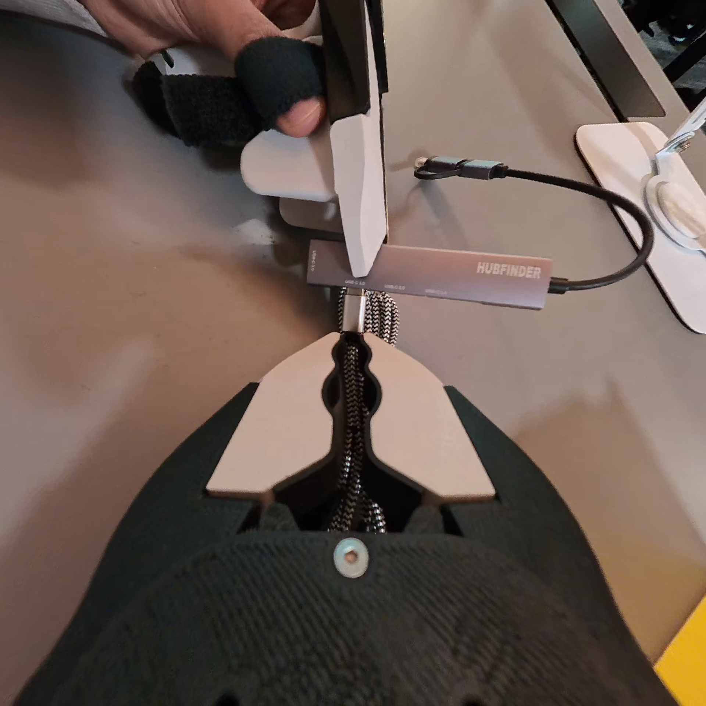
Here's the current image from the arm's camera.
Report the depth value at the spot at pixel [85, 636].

0.044 m

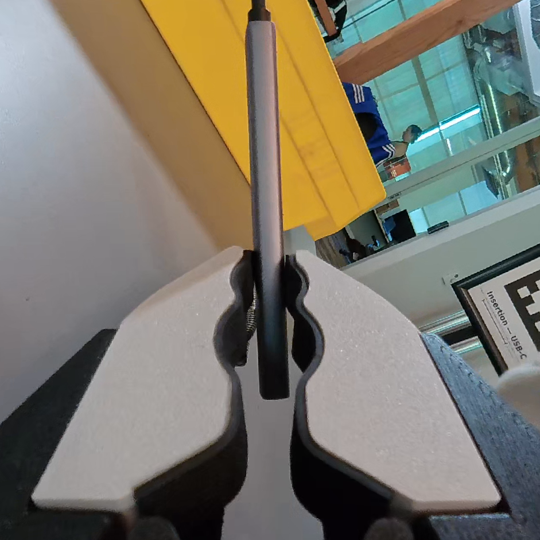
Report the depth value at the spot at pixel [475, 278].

0.949 m

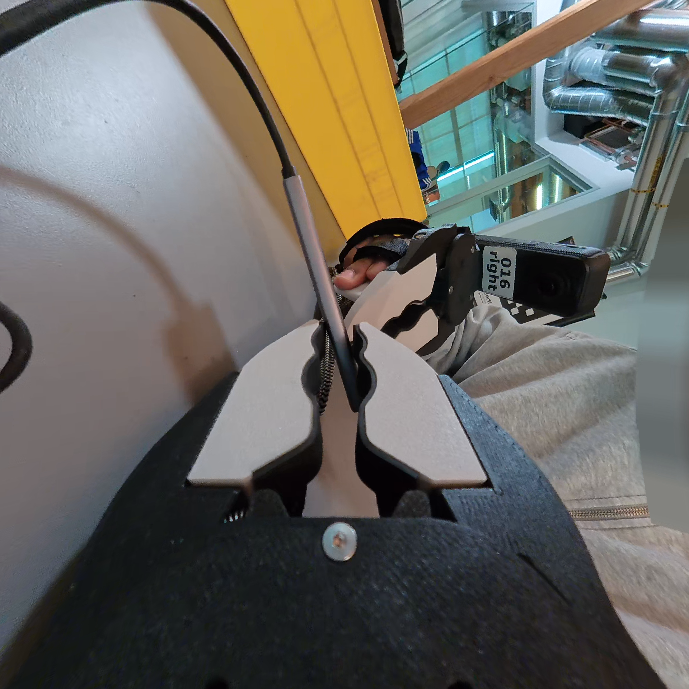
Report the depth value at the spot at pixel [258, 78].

0.247 m

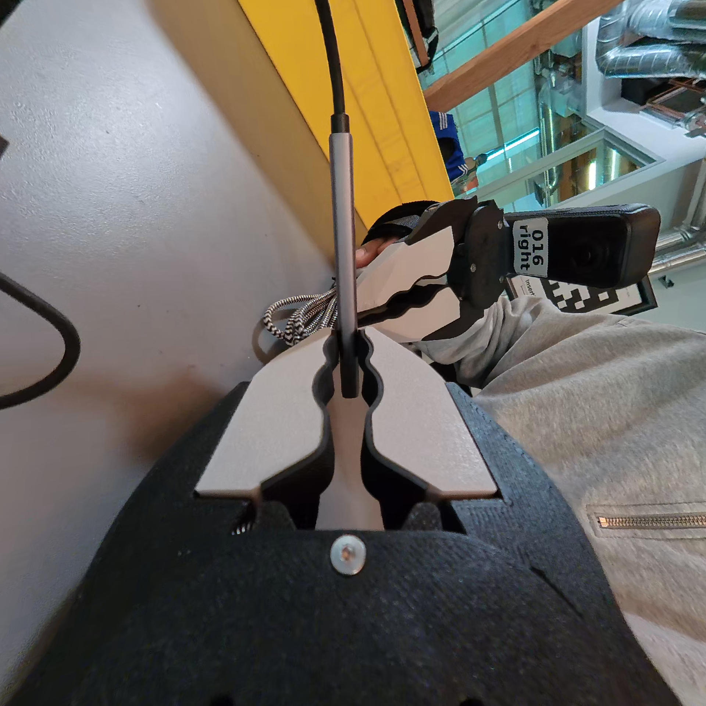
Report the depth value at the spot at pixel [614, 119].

3.031 m

